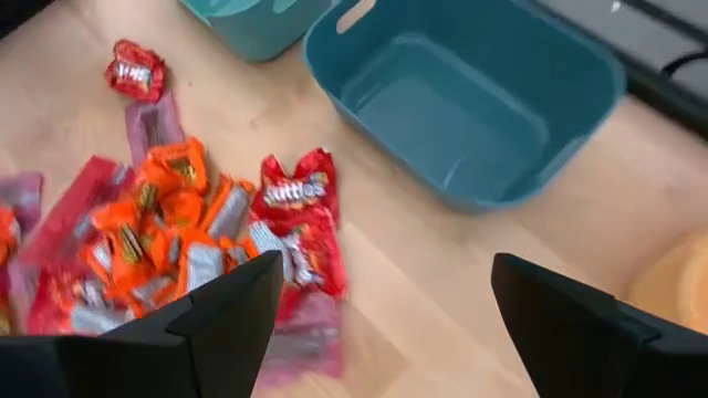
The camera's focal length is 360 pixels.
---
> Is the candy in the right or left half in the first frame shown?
Left
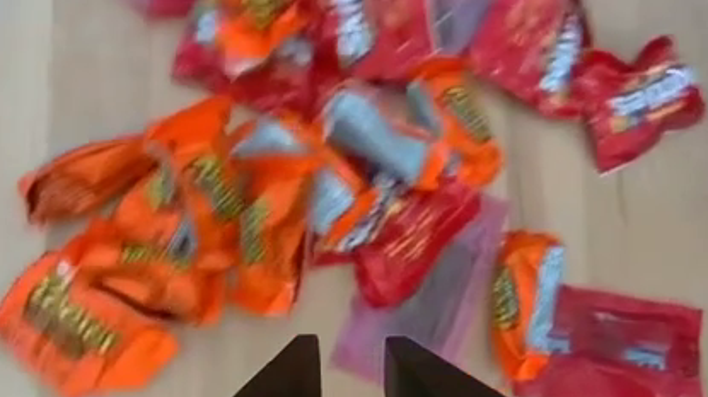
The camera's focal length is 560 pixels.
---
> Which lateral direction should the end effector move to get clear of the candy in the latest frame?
Left
